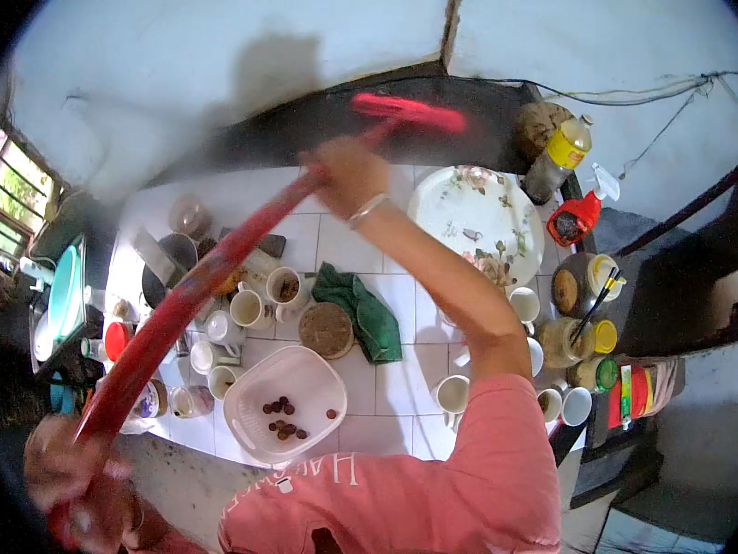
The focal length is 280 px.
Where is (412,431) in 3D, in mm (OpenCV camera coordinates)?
(84, 313, 510)

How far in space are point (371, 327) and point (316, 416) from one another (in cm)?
21.8

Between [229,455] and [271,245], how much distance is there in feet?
1.659

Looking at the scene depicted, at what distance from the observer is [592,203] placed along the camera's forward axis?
1.527 feet

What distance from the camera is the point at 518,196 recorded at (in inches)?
25.51

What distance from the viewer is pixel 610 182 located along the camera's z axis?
0.382 m

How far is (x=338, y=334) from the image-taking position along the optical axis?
20.03 inches

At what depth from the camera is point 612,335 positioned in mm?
417

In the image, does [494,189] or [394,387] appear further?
[494,189]

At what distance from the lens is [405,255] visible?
0.310 m

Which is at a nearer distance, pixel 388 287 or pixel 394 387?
pixel 394 387

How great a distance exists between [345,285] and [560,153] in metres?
0.557

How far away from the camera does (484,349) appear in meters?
0.275

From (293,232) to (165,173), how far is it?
18.26 inches

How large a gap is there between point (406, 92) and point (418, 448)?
100.3 centimetres

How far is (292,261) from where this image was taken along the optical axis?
0.620 meters

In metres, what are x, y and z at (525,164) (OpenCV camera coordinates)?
(0.433, -0.316, 0.659)

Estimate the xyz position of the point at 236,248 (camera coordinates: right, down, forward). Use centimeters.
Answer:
(-9.3, -2.0, 18.3)

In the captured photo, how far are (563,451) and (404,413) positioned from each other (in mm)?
432

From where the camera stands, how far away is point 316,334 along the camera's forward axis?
506 mm

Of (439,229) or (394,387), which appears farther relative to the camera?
(439,229)
